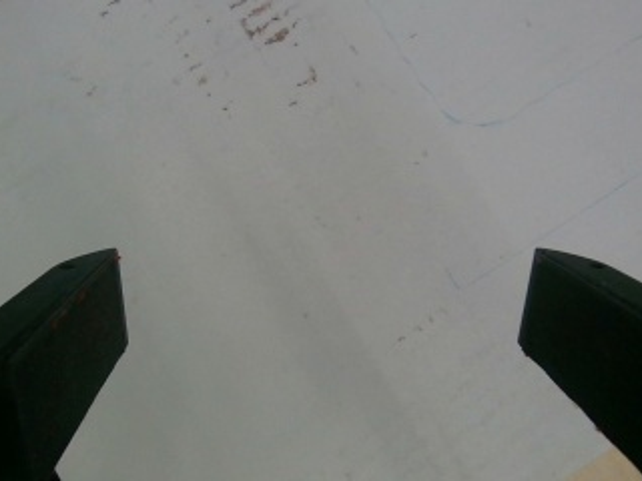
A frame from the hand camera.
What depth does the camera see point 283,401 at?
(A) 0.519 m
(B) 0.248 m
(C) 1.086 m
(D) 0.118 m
B
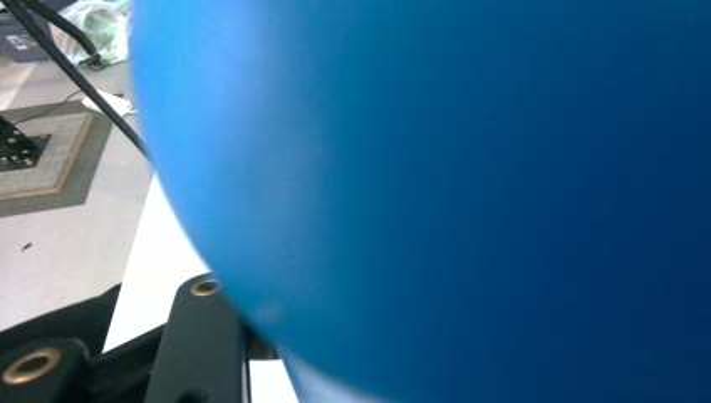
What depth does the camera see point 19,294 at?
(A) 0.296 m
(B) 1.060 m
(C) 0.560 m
B
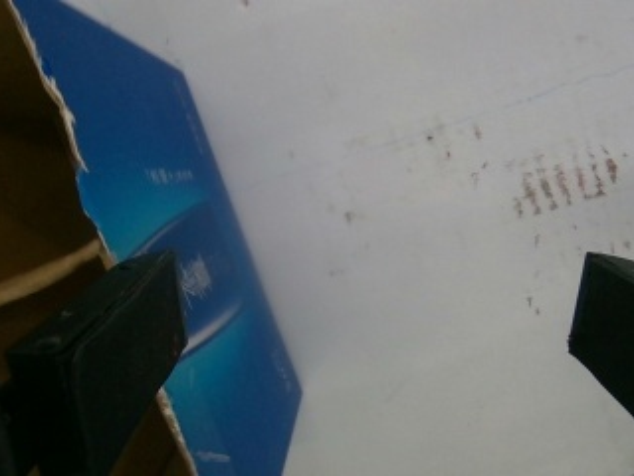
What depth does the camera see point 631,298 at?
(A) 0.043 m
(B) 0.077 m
B
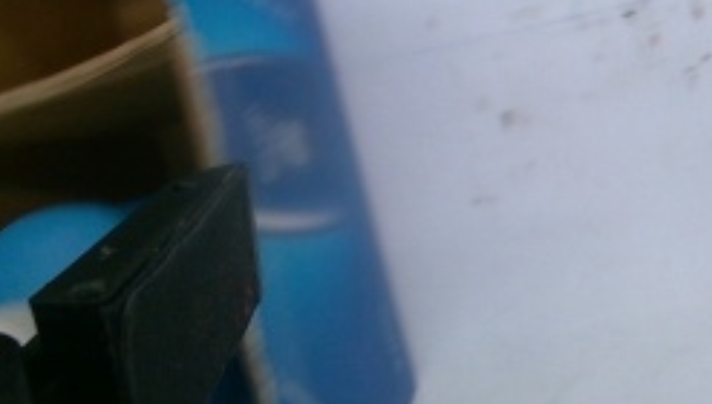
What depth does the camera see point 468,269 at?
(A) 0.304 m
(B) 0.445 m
A
